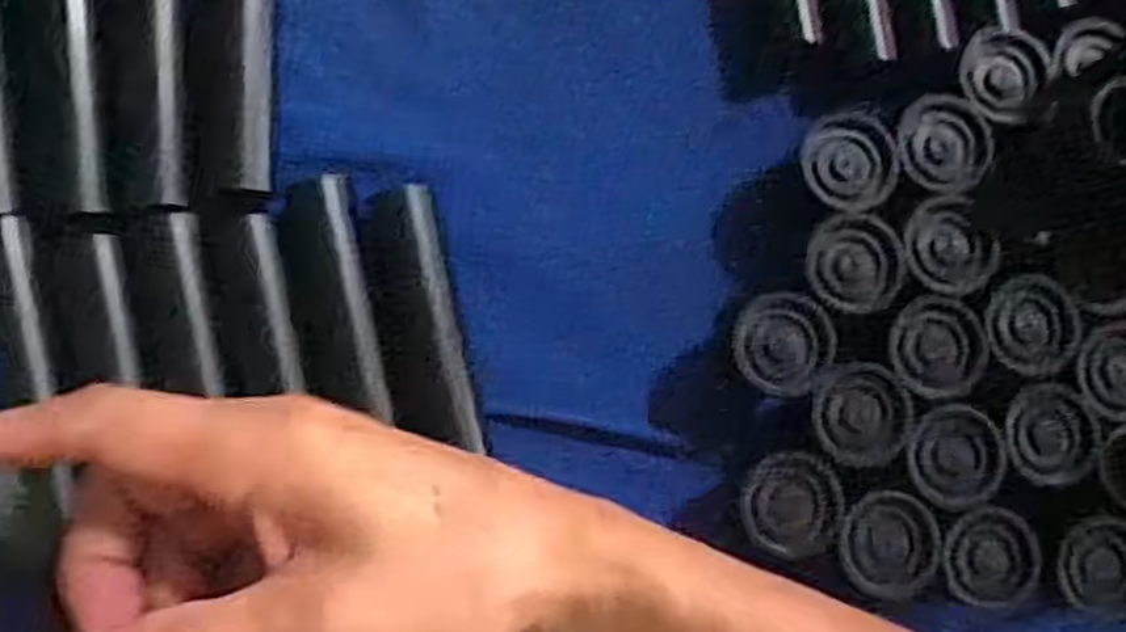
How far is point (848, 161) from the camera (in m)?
0.325
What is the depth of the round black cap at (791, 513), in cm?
31.6
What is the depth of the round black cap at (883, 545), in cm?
31.5
